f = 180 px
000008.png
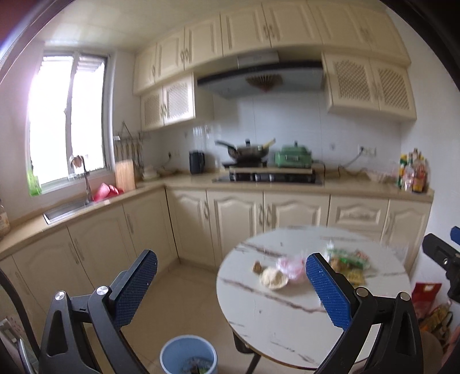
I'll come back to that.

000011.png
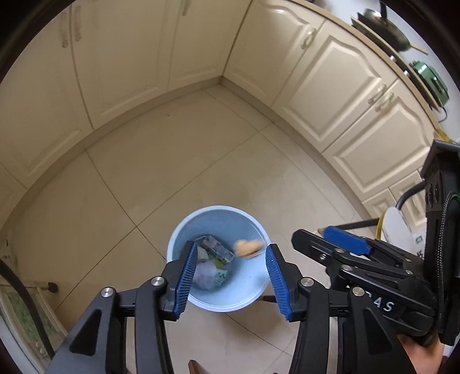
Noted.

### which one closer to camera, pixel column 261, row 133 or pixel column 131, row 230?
Pixel column 131, row 230 is nearer the lens.

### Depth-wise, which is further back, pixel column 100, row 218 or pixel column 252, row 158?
Pixel column 252, row 158 is farther.

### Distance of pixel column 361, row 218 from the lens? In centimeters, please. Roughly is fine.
Its depth is about 102 cm.

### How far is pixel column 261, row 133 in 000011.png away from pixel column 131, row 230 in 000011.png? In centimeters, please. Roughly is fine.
About 84 cm.

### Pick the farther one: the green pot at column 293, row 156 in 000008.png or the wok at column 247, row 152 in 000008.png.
Looks like the wok.

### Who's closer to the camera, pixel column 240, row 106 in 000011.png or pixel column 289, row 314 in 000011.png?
Pixel column 289, row 314 in 000011.png, I think.

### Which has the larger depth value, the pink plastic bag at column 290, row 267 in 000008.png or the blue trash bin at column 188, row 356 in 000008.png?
The blue trash bin is the more distant one.

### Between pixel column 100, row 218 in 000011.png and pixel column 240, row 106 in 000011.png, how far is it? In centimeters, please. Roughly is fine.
They're about 99 cm apart.

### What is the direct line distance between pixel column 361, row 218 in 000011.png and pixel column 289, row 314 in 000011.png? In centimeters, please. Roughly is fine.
Roughly 129 cm in a straight line.

